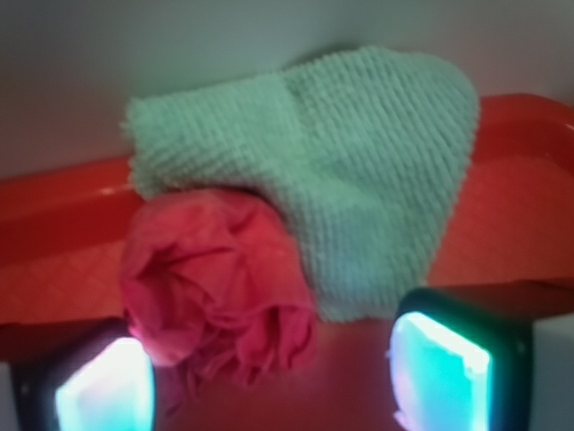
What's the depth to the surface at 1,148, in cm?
7 cm

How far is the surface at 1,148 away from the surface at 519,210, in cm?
16 cm

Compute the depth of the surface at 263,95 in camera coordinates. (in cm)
7 cm

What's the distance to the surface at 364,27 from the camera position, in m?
0.07 m

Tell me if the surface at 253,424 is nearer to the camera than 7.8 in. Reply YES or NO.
YES

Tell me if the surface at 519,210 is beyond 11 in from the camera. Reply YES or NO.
NO

